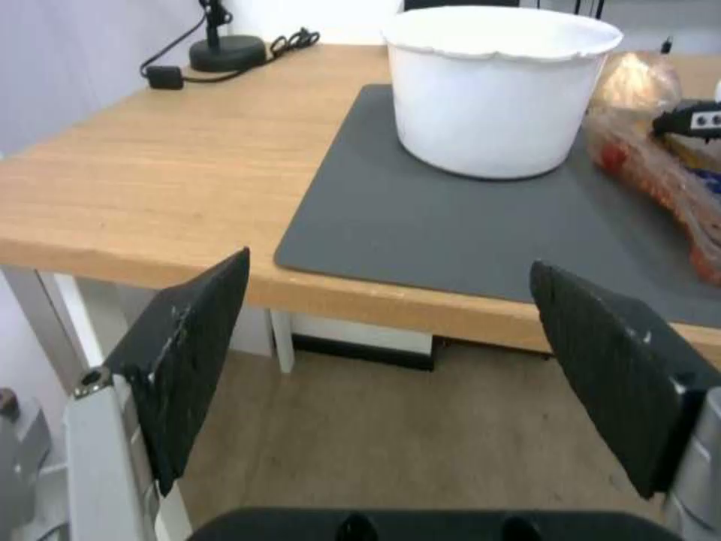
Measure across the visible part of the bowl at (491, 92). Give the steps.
Real size: about 18.0 cm
Edges: (393, 87), (589, 98)
Size in pixels = sqrt((589 - 393)^2 + (98 - 87)^2) = 196 px
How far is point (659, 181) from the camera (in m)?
0.294
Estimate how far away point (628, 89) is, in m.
0.424
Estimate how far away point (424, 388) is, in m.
1.181
